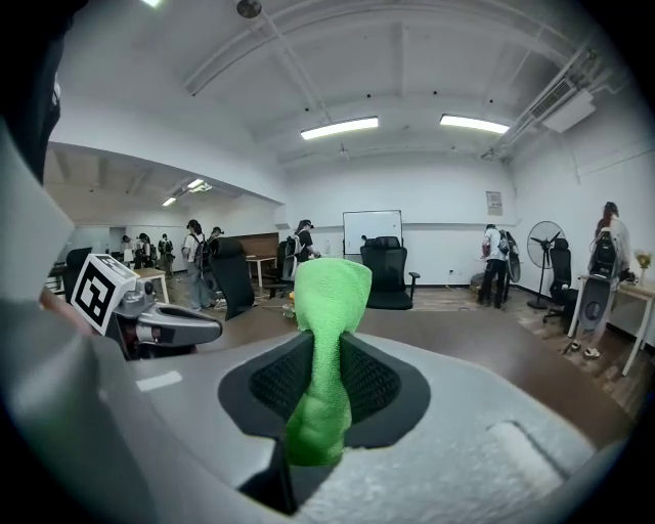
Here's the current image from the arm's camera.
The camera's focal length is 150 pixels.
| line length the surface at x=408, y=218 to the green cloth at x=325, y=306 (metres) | 3.392 |
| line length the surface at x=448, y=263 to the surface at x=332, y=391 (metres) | 3.783 |
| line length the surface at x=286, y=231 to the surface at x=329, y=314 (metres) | 3.974 |
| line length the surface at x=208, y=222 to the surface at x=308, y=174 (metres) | 4.030 |
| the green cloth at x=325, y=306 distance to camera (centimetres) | 10.9 |
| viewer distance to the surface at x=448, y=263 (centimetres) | 283.1 |
